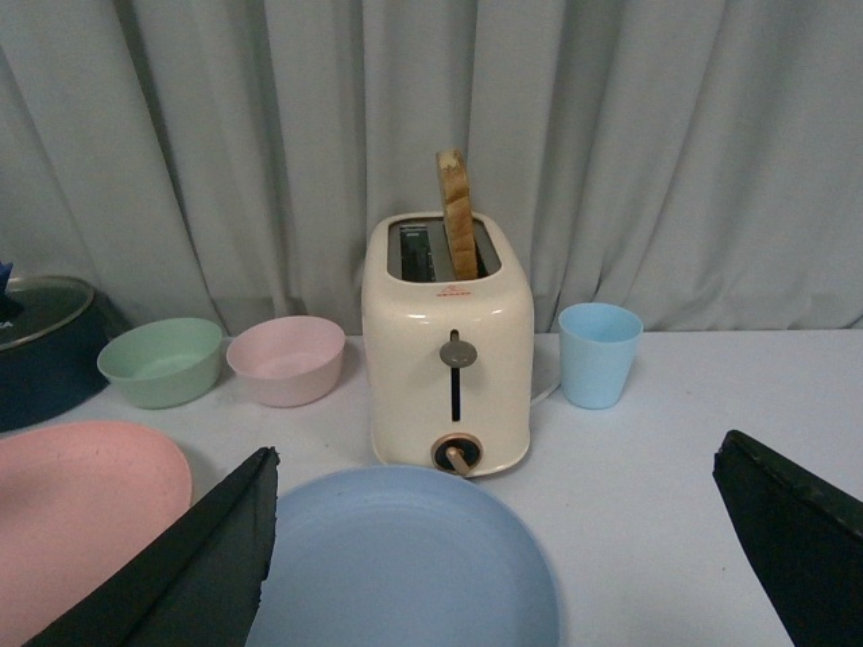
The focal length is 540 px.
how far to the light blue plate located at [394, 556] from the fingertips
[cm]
I'd put it at 30.6 centimeters.
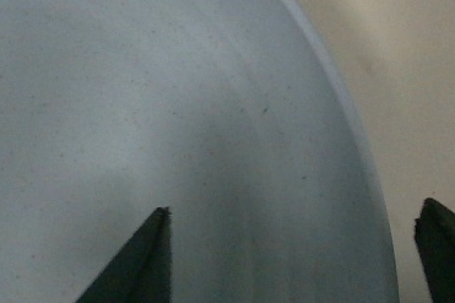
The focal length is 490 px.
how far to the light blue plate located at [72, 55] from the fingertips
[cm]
I'd put it at 7.0 centimeters.
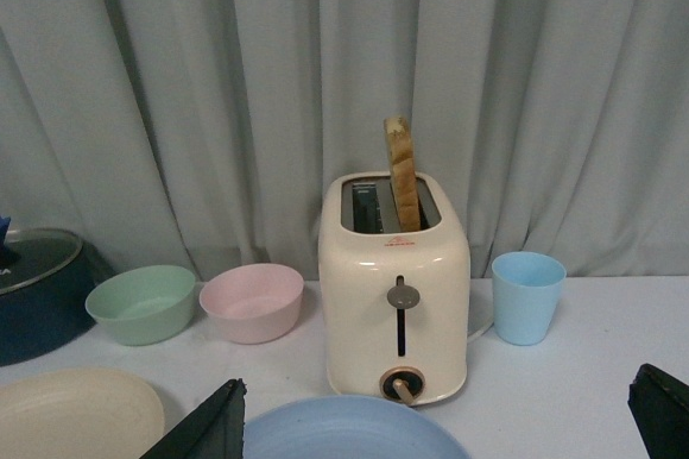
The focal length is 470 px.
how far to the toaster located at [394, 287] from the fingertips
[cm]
I'd put it at 26.0 centimeters.
